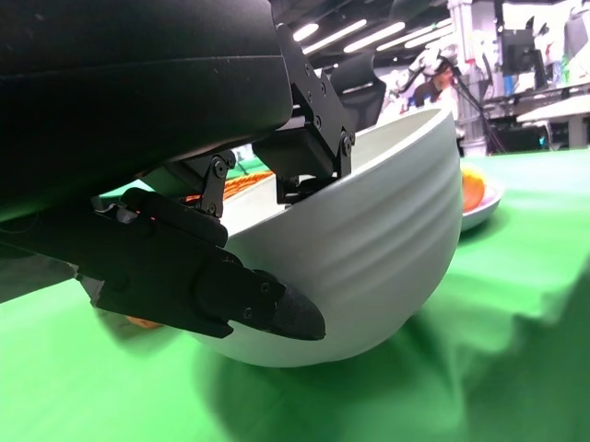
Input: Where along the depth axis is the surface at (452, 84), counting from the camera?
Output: Around 2.646 meters.
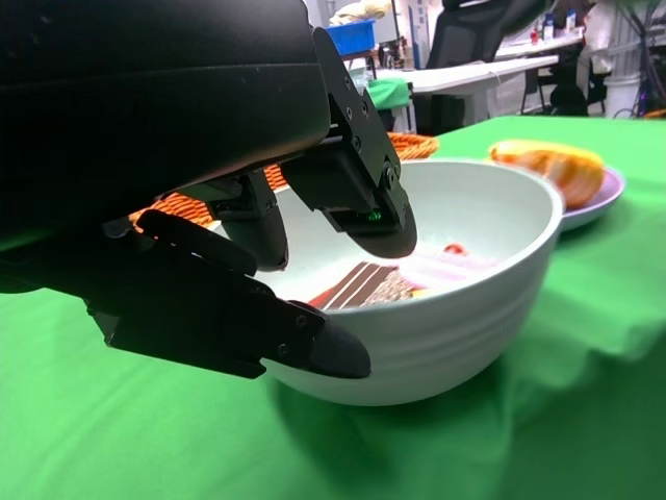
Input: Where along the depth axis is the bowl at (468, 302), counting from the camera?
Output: Around 0.171 meters.
